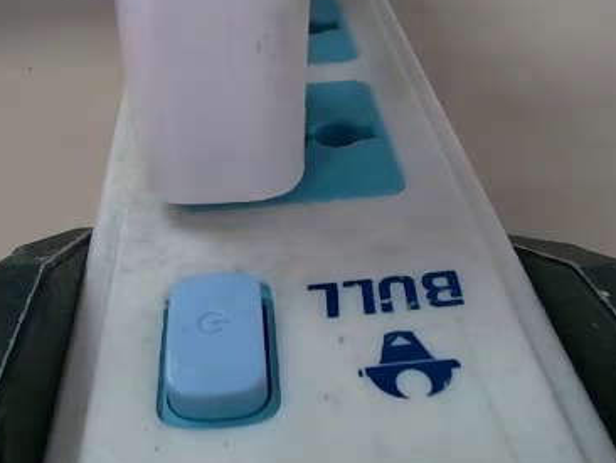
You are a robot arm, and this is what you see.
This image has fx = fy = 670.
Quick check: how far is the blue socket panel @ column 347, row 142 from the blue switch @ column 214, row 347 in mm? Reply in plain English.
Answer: Around 48 mm.
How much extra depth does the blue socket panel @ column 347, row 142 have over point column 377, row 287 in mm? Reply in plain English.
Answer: Estimated 27 mm.
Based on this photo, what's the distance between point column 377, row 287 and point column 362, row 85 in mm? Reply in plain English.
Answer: I get 47 mm.
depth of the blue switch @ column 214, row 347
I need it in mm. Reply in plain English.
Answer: Maybe 71 mm.
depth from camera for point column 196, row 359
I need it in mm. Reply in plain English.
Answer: Maybe 70 mm.
